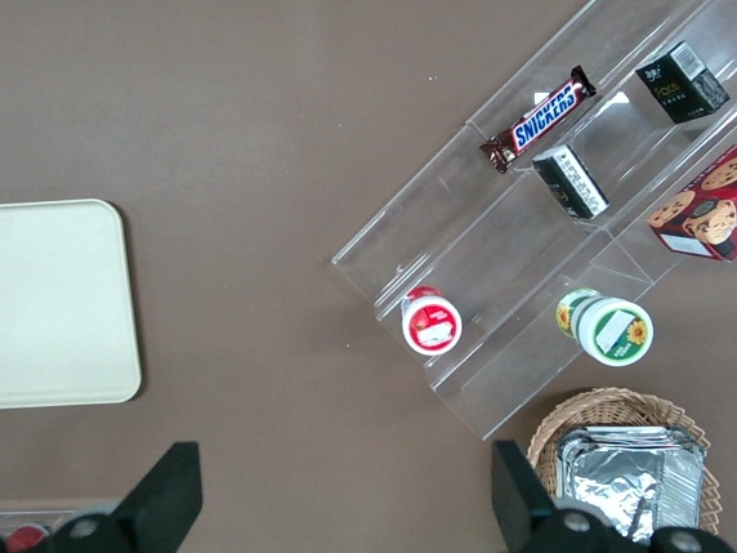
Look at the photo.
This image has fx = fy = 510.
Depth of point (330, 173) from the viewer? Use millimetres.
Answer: 609 millimetres.
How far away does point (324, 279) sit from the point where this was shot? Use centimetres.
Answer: 63.0 centimetres.
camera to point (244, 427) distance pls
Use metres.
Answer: 0.664 metres.
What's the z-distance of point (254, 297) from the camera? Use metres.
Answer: 0.637 metres.
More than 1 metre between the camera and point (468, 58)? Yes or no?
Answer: No.
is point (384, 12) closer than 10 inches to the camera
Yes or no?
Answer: No.
